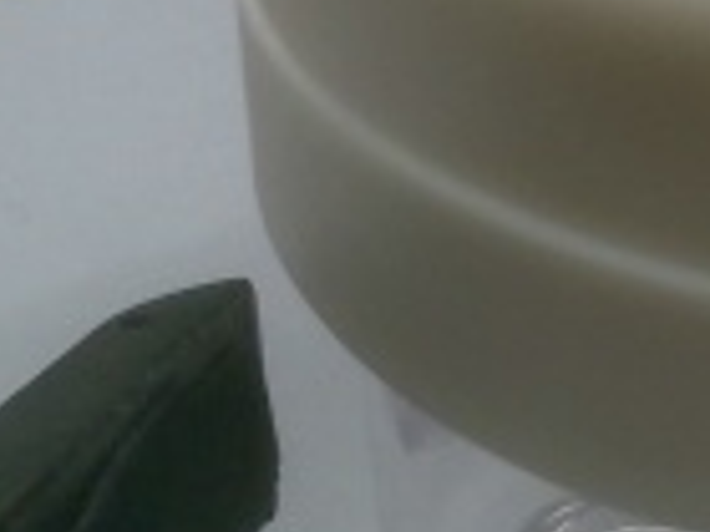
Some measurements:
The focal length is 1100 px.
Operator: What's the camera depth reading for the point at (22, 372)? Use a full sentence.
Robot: The distance from the camera to the point at (22, 372) is 19.2 centimeters.
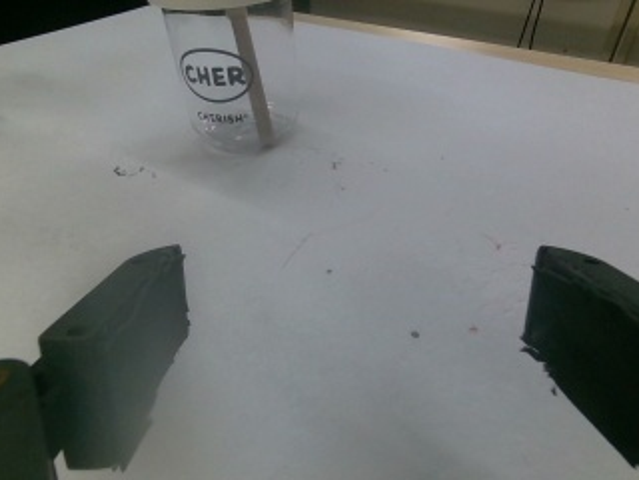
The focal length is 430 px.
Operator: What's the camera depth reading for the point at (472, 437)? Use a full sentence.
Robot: The distance from the camera to the point at (472, 437) is 13.3 centimeters.
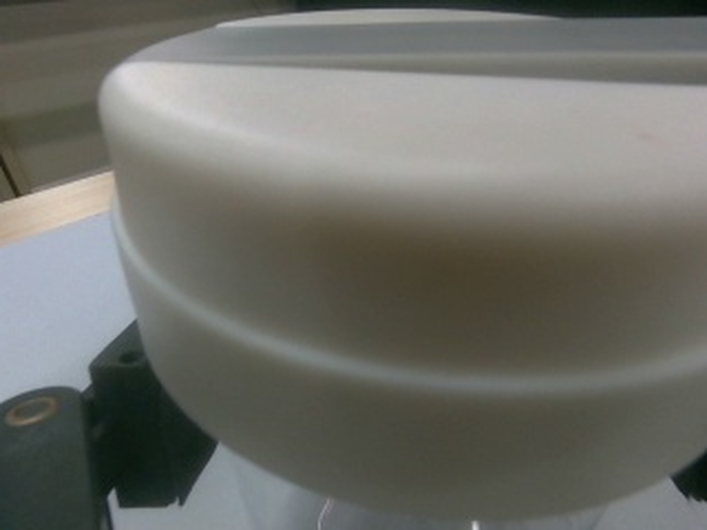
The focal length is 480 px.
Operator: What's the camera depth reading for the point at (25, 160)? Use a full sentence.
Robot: The distance from the camera to the point at (25, 160) is 120.2 centimeters.
